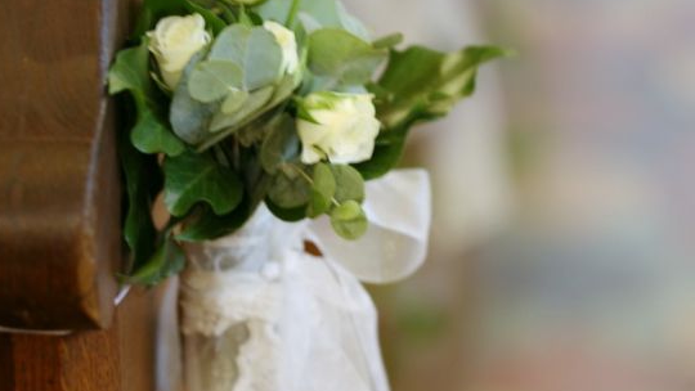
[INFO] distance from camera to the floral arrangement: 90 centimeters
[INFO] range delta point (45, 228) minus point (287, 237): -21 centimeters
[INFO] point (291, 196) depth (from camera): 93 centimeters
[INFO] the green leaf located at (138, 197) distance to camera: 91 centimeters
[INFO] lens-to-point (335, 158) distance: 91 centimeters
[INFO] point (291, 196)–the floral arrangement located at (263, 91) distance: 6 centimeters
